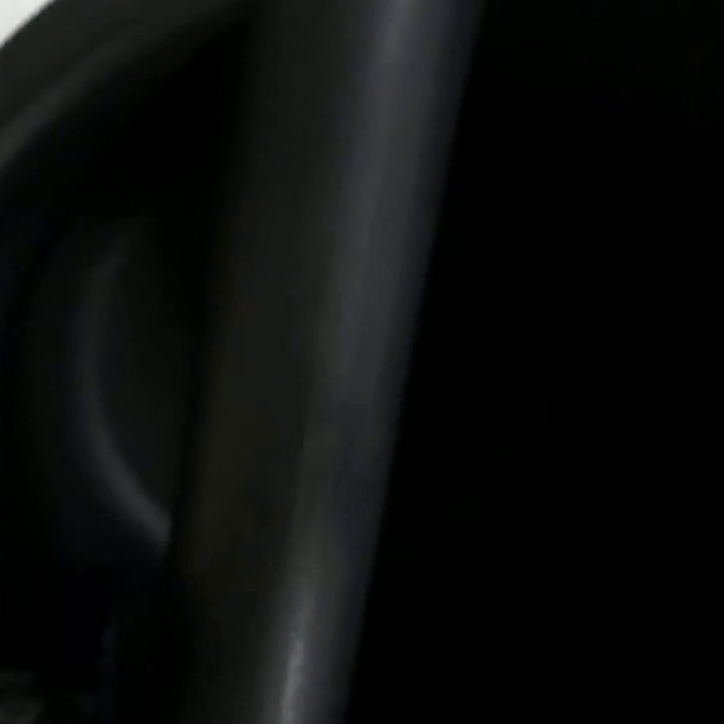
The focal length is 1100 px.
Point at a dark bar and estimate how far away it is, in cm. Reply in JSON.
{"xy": [364, 30], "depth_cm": 11.3}
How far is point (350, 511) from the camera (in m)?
0.130
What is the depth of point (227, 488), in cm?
13.1
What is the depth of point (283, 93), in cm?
11.7
